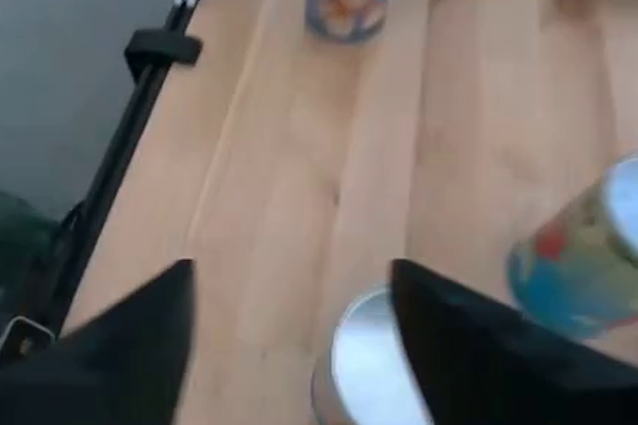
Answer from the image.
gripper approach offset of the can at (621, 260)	8.5 centimetres
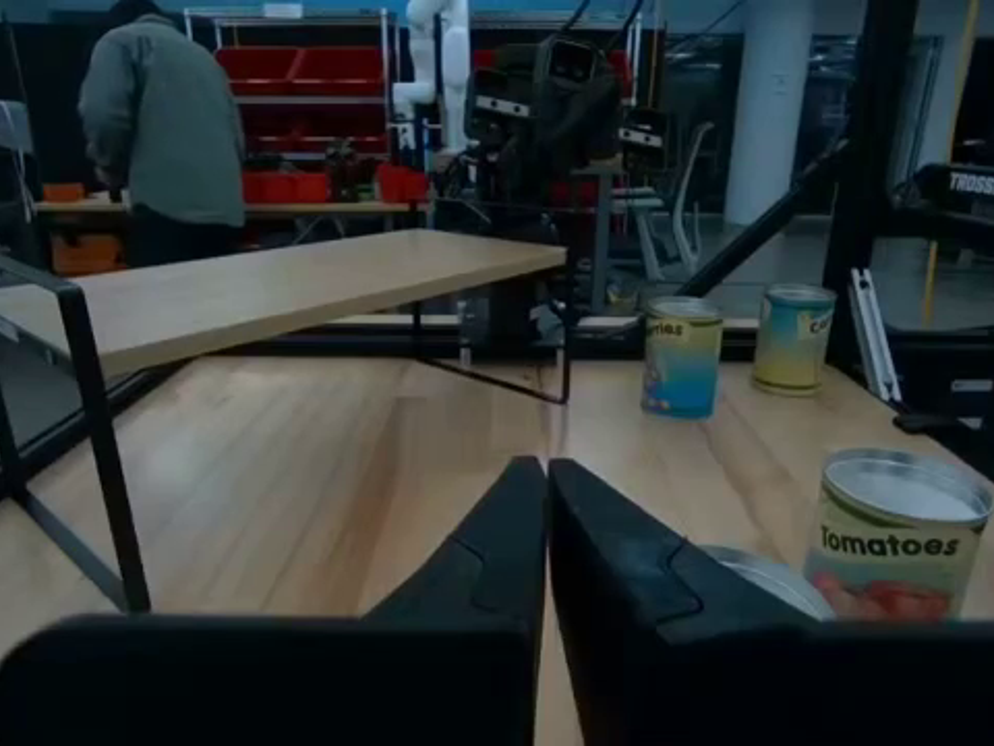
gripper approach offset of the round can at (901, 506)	16.1 centimetres
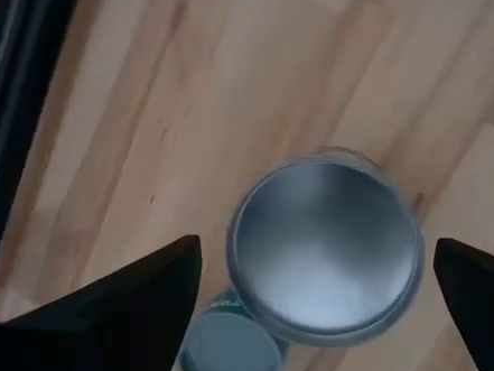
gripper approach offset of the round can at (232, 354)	7.0 centimetres
